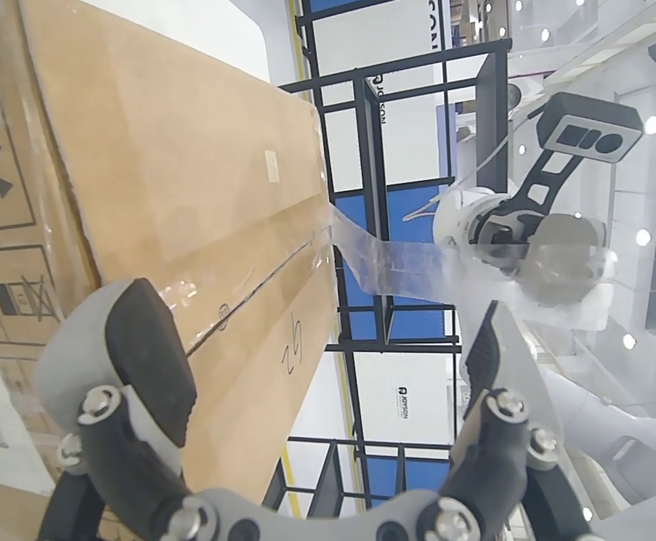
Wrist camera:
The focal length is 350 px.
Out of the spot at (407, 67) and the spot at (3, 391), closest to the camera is the spot at (3, 391).
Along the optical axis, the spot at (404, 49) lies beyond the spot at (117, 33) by 2528 mm.
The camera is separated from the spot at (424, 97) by 2743 mm.
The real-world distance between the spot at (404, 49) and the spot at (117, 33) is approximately 3041 mm.
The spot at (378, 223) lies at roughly 1123 mm from the camera.
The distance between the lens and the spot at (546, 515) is 68 mm.
